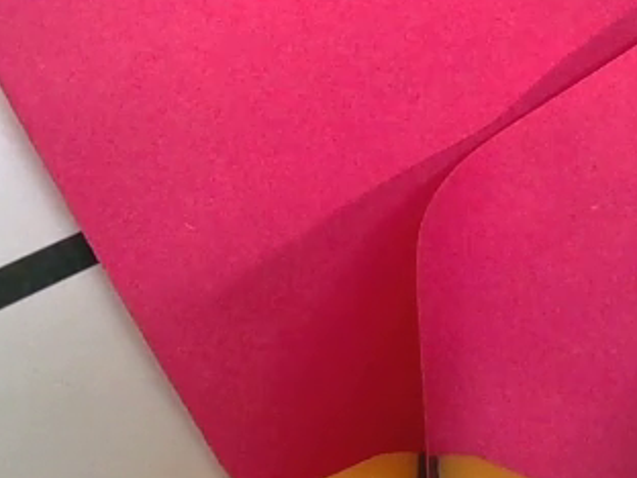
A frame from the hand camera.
> Say the depth of the spot at pixel (372, 117).
approximately 99 millimeters
> what is distance between the spot at pixel (409, 476) and the spot at pixel (454, 250)
approximately 29 millimeters
> Are the camera and the spot at pixel (519, 289) separated by more than 200 millimeters? Write 1 for yes and 0 for no.
0
> Report the depth value at the spot at pixel (409, 476).
approximately 84 millimeters
> Guess how far the spot at pixel (203, 307) is from the lens.
approximately 93 millimeters
> How far off is the spot at pixel (348, 385) from whoever took this picture?
approximately 96 millimeters
> Give me the range from the camera to the spot at pixel (454, 250).
approximately 100 millimeters
> Is the spot at pixel (47, 178) at less than 200 millimeters from the camera? Write 1 for yes and 0 for no.
1
